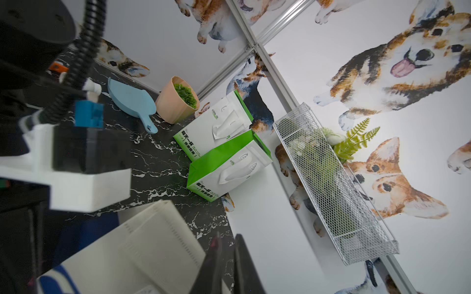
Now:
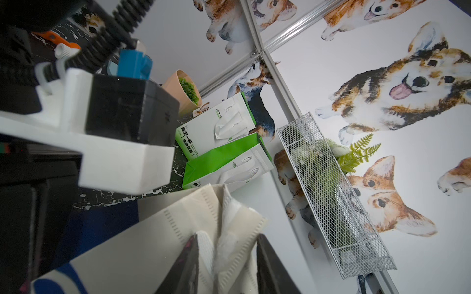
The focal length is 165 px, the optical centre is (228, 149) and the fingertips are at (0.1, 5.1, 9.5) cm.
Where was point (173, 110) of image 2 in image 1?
[122, 141]
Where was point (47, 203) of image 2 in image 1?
[42, 219]
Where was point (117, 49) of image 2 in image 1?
[73, 101]
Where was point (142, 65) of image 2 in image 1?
[92, 110]
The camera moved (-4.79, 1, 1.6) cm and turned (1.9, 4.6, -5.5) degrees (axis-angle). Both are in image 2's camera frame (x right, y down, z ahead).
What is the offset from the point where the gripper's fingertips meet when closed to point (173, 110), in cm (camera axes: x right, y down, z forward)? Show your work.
Match in image 1: (122, 141)
Lens distortion: small
With the camera's turn undone = (122, 141) rotated by (-1.9, -4.6, 5.5) degrees = (104, 135)
Shift in x = 104 - 173 = -69 px
Pixels from centre = 104 - 228 = -124 px
Depth = (focal length * move right - pixels from centre * move ahead) / shift = (165 * (-4.79) - (-124) * 1.6) / (-69) = (-790.35 - (-198.4)) / (-69) = -591.95 / (-69) = 8.6 cm
Right of the camera = (x - centre x) * depth / focal length = (173 - 228) * 8.6 / 165 = -2.9 cm
Down from the camera = (y - centre y) * depth / focal length = (110 - 149) * 8.6 / 165 = -2.0 cm
Offset = (right, down, depth) - fingertips = (-2.9, -2.0, 8.6) - (0.1, 5.1, 9.5) = (-3.0, -7.1, -0.9) cm
Would closing now pinch that exact spot? no
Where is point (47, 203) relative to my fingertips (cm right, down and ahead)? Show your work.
Match in image 1: (42, 219)
Lens distortion: small
With the camera's turn undone = (42, 219) rotated by (-1.9, -4.6, 5.5) degrees = (-1, 212)
Shift in x = -1 - 47 = -48 px
Pixels from centre = -1 - 228 = -229 px
Depth = (focal length * move right - pixels from centre * move ahead) / shift = (165 * (-4.79) - (-229) * 1.6) / (-48) = (-790.35 - (-366.4)) / (-48) = -423.95 / (-48) = 8.8 cm
Right of the camera ~ -9.7 cm
Down from the camera ~ 2.7 cm
Offset = (right, down, depth) - fingertips = (-9.7, 2.7, 8.8) - (0.1, 5.1, 9.5) = (-9.8, -2.4, -0.7) cm
Would closing now pinch that exact spot? no
